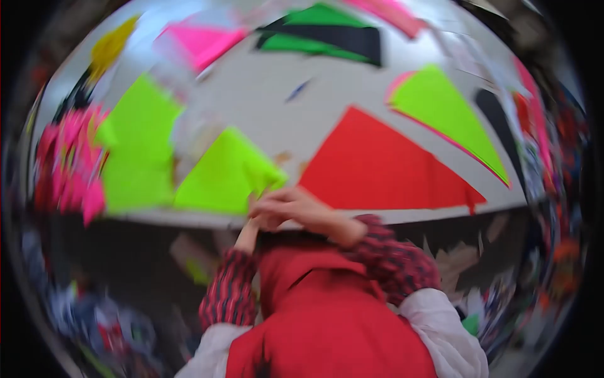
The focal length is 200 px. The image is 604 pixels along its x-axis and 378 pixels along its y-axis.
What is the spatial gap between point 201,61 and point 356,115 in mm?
601

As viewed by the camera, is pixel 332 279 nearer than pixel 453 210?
Yes

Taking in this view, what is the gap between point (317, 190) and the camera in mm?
602

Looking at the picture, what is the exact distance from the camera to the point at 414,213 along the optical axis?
604 mm

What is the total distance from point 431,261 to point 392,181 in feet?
1.197

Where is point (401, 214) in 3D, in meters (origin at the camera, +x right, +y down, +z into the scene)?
(0.348, 0.101, 0.591)

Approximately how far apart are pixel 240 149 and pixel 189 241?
46.83 inches

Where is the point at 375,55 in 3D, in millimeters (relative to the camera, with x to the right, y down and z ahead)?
(308, -525, 617)

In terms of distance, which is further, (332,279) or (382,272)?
(332,279)

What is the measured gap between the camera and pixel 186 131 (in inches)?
21.45

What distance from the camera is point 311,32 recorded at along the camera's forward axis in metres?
0.580

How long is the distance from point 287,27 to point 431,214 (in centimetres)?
91.4

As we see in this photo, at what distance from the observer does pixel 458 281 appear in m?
1.431

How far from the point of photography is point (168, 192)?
0.554 metres

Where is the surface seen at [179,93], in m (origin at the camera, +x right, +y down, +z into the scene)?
(-0.431, -0.326, 0.547)

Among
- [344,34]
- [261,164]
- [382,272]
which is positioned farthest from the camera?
[344,34]

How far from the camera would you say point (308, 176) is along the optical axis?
1.956ft

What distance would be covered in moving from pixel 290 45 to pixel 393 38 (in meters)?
0.505

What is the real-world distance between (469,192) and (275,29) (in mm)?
1075

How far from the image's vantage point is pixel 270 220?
316 mm

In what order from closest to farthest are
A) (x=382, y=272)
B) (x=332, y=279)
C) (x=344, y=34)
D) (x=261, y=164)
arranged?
(x=382, y=272)
(x=332, y=279)
(x=261, y=164)
(x=344, y=34)

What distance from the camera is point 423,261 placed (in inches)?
10.65
